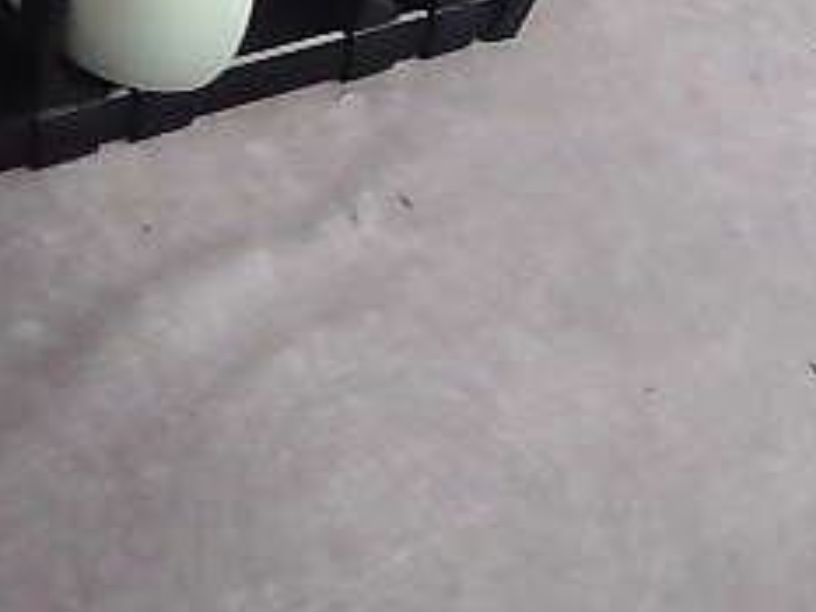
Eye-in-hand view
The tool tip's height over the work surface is 30.4cm.
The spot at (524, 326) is 0.0cm above the work surface.
